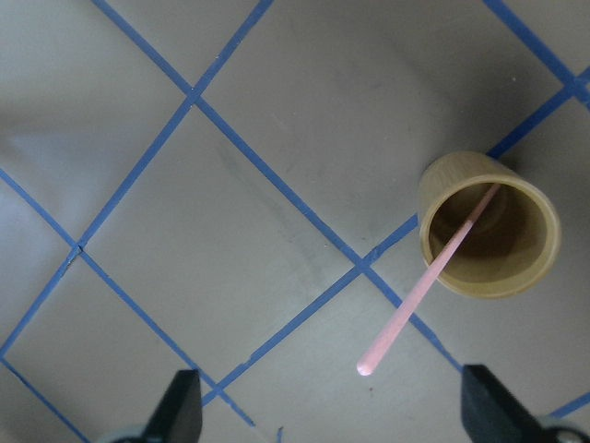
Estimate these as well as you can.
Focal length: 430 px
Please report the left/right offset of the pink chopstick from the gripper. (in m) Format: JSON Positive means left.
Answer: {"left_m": -0.025}
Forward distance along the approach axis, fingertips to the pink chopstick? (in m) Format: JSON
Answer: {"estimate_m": 0.058}
